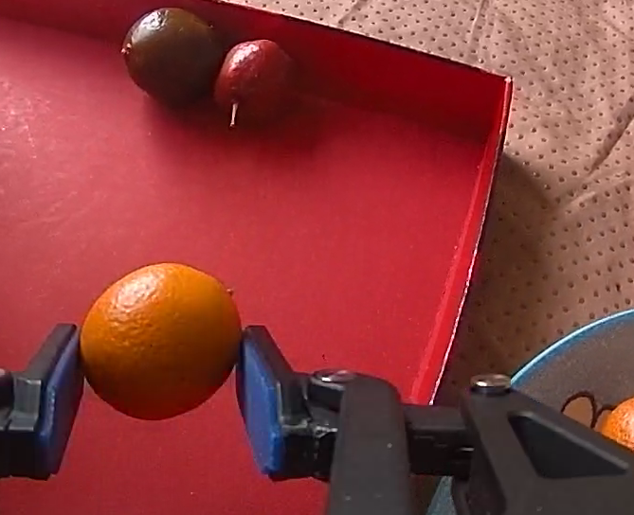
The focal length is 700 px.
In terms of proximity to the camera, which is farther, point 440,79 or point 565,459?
point 440,79

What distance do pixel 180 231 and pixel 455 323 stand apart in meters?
0.103

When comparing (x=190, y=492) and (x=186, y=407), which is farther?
(x=190, y=492)

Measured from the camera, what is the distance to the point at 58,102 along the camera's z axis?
0.278m

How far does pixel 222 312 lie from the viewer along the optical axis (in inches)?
5.15

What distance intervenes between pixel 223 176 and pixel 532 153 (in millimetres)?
124

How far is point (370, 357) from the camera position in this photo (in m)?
0.217

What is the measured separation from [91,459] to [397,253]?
4.72 inches

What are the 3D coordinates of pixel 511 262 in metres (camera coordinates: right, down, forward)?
(0.068, 0.003, 0.243)

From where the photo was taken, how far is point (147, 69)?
26.2cm

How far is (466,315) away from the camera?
0.751ft

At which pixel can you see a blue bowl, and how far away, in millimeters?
(626, 330), 207 millimeters

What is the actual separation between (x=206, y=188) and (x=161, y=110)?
4.7 cm

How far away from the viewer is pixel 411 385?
21.1 cm

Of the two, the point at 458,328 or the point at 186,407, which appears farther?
the point at 458,328

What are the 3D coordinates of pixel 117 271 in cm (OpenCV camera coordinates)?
(-6.5, 0.5, 22.8)

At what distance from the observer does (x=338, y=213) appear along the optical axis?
0.822ft

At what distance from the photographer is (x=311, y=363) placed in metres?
0.214
